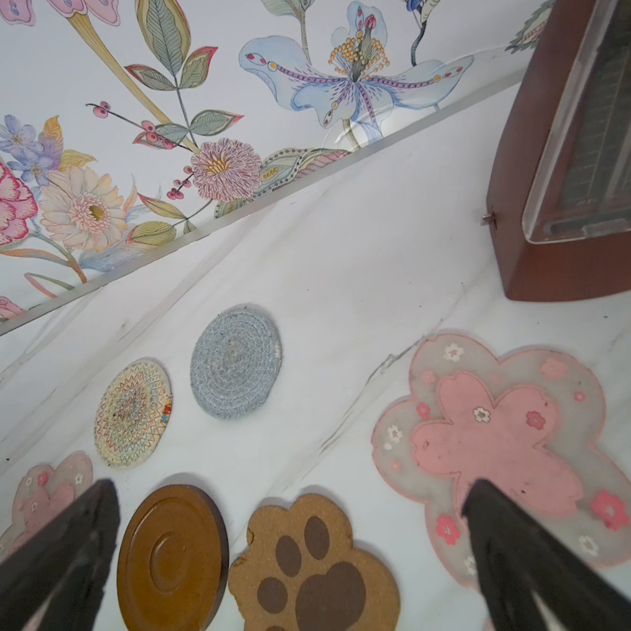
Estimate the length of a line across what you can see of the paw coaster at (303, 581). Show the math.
Real size ≈ 11.5 cm
Opposite edges: (233, 562), (381, 562)
Size in the image = 381 − 233 = 148 px
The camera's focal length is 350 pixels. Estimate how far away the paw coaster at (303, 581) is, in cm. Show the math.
Depth = focal length × real size / size in the image = 350 × 11.5 / 148 = 27.2 cm
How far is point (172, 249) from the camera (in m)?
0.489
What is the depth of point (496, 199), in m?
0.279
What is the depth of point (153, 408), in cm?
37.3
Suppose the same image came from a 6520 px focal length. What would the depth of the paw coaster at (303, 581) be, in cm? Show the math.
Depth = focal length × real size / size in the image = 6520 × 11.5 / 148 = 506.6 cm
